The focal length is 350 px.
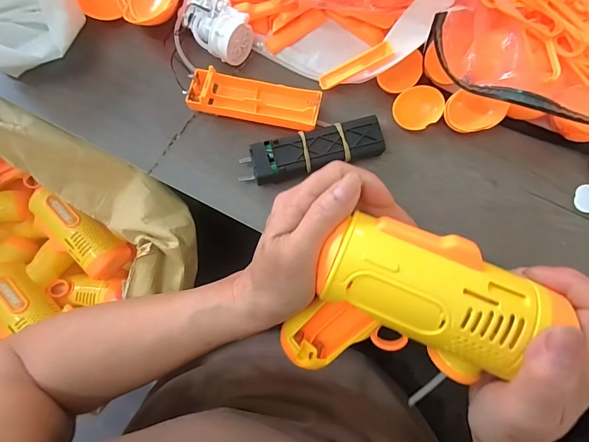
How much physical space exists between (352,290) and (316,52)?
228mm

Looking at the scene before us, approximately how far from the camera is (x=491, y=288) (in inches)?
7.46

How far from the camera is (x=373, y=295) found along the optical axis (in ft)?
0.640

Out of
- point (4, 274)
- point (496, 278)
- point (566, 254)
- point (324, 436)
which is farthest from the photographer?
point (4, 274)

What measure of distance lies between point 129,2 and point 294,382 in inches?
14.39

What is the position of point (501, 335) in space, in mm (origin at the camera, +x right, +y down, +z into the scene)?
(108, 59, 185)

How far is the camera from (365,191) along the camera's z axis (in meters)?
0.212

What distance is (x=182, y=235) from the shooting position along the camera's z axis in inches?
13.11

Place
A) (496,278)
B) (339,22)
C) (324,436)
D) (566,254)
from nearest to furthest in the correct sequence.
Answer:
(496,278) → (324,436) → (566,254) → (339,22)

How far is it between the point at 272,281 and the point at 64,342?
0.514 ft

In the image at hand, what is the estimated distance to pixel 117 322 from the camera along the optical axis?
0.779 feet

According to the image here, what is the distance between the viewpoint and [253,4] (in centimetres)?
30.2

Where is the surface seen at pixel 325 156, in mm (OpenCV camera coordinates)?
(25, -53, 286)

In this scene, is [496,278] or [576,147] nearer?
[496,278]

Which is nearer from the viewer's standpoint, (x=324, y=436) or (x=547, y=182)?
(x=324, y=436)

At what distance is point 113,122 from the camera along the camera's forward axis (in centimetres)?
31.6

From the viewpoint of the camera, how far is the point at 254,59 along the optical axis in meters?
0.319

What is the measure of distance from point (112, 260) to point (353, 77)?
348 millimetres

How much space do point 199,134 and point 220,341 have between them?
0.182 metres

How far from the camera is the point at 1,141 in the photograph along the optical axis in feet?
1.127

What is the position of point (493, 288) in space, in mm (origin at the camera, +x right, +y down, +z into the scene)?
(106, 36, 190)

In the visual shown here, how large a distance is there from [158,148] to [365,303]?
22.5 centimetres

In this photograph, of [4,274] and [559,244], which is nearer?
[559,244]
